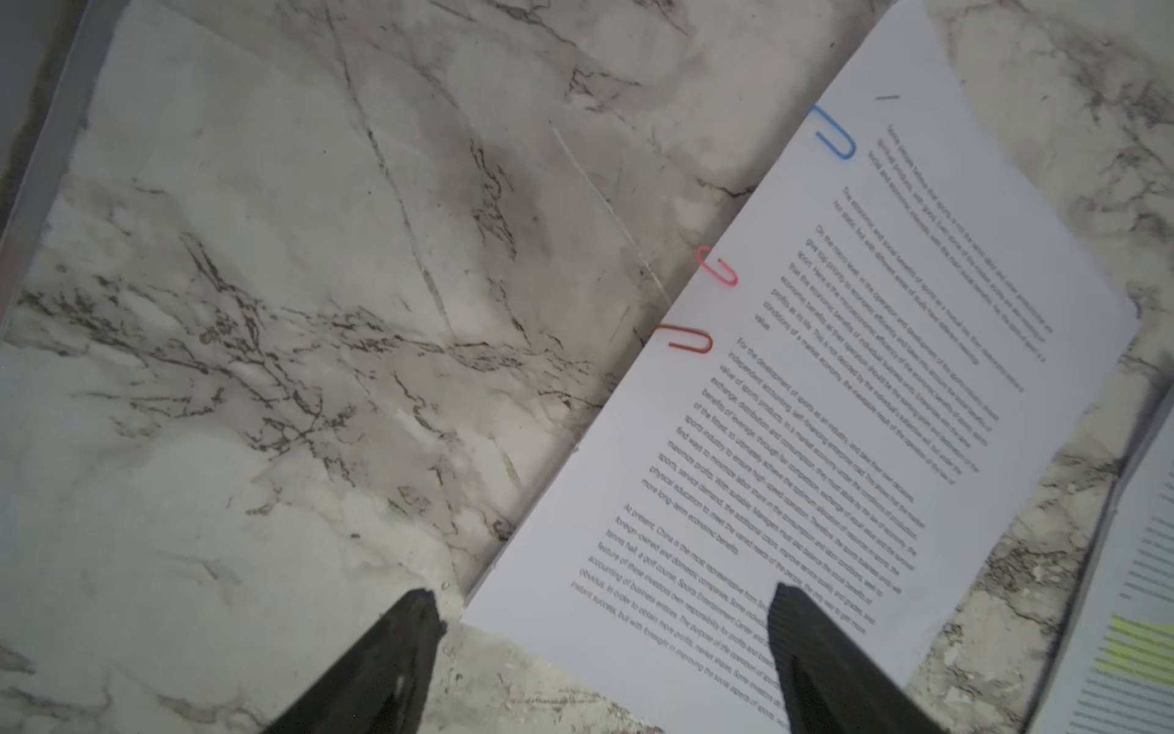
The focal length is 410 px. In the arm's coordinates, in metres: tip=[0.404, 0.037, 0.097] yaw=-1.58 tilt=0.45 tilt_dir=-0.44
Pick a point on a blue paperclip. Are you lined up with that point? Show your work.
Blue paperclip: pixel (825, 115)
Where the gripper would land: (553, 489)
Offset right in the image ≈ 0.119 m
Offset up in the image ≈ 0.150 m
Image right, in the arm's axes = (cos(yaw), sin(yaw)) = (cos(-1.58), sin(-1.58)) = (-0.009, -1.000)
Image up, in the arm's axes = (-sin(yaw), cos(yaw)) = (1.000, -0.009)
Move = offset right × image right + offset up × image up = 0.119 × (-0.009, -1.000) + 0.150 × (1.000, -0.009) = (0.149, -0.120) m
New position = tip + move = (0.404, 0.037) + (0.149, -0.120) = (0.553, -0.083) m
Distance to move = √(0.149² + (-0.120)²) = 0.191 m
Lined up (within 0.02 m)? 0.191 ≥ 0.02, so no
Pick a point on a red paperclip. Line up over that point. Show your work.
Red paperclip: pixel (703, 251)
Where the gripper would land: (553, 489)
Offset right in the image ≈ 0.065 m
Offset up in the image ≈ 0.095 m
Image right, in the arm's axes = (cos(yaw), sin(yaw)) = (cos(-1.58), sin(-1.58)) = (-0.009, -1.000)
Image up, in the arm's axes = (-sin(yaw), cos(yaw)) = (1.000, -0.009)
Move = offset right × image right + offset up × image up = 0.065 × (-0.009, -1.000) + 0.095 × (1.000, -0.009) = (0.094, -0.066) m
New position = tip + move = (0.404, 0.037) + (0.094, -0.066) = (0.498, -0.029) m
Distance to move = √(0.094² + (-0.066)²) = 0.115 m
Lined up already (within 0.02 m)? 0.115 ≥ 0.02, so no
